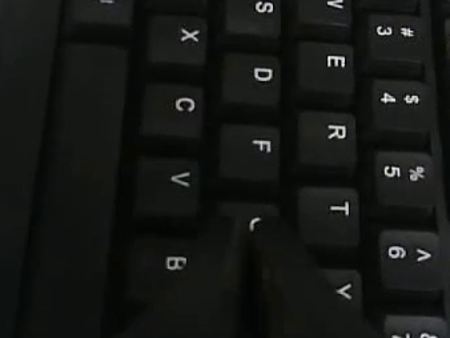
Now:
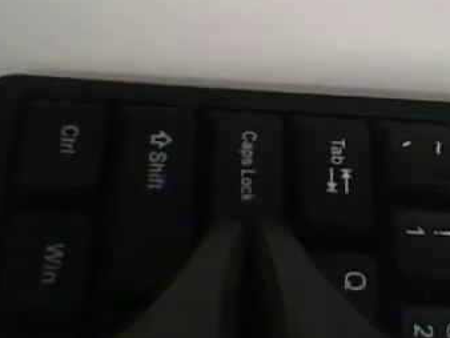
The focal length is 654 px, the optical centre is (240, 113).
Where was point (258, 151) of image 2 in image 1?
out of view
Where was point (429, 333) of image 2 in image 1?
out of view
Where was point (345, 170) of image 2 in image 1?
out of view
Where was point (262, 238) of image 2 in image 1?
on the gripper
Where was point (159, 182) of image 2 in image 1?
out of view
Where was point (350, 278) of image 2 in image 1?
out of view
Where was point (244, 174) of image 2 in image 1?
out of view
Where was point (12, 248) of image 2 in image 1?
out of view
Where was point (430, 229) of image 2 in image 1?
out of view
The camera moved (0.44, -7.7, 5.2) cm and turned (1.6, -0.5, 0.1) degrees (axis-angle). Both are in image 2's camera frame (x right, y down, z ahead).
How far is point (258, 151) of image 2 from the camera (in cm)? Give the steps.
In image 1: out of view, so can't triangulate
Depth by eye ≈ 14.0 cm
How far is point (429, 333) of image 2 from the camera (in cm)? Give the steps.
In image 1: out of view, so can't triangulate
Depth by eye ≈ 12.9 cm
